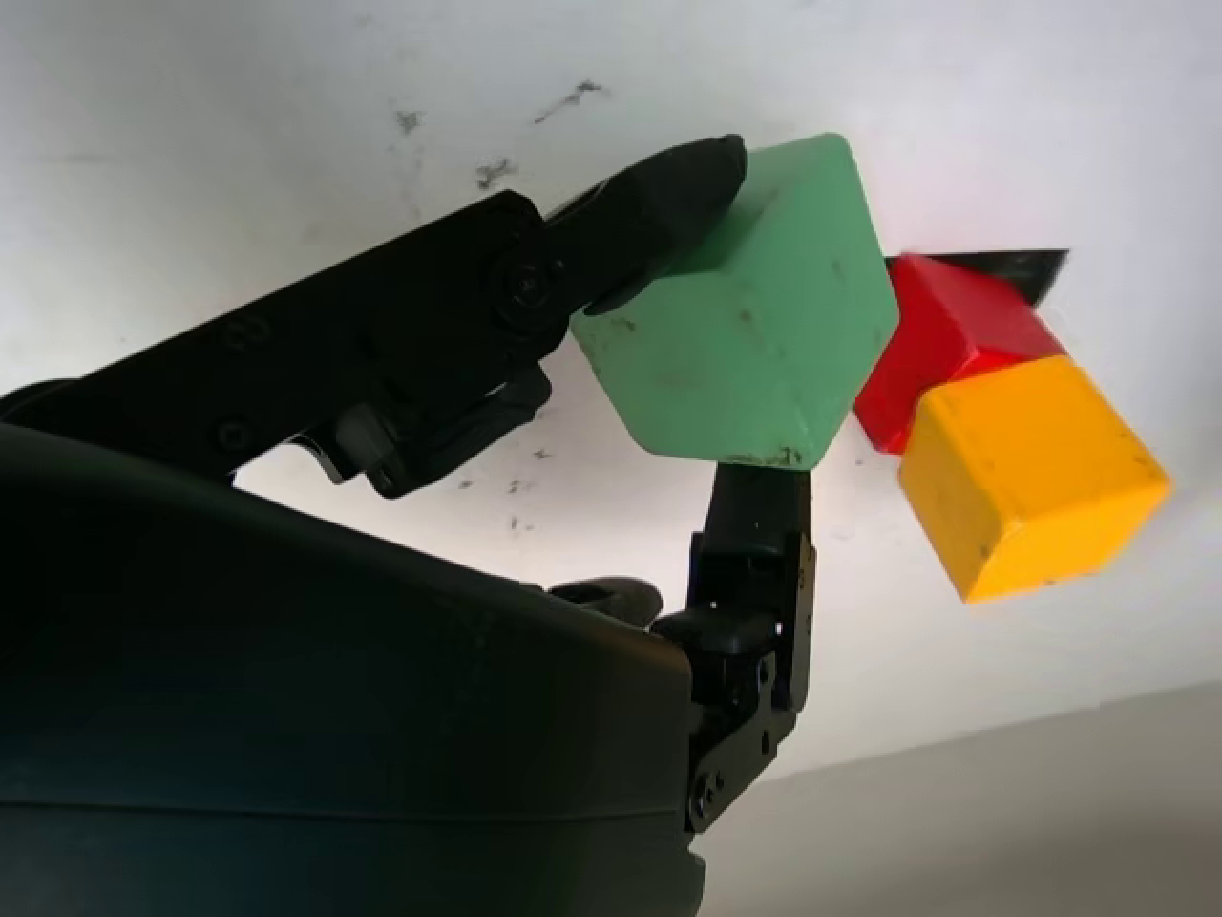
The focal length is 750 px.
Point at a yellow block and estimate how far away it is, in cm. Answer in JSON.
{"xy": [1028, 482], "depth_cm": 19.5}
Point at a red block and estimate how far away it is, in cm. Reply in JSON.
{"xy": [965, 323], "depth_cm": 21.8}
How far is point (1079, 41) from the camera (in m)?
0.20
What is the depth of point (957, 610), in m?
0.51
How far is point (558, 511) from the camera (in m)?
0.31
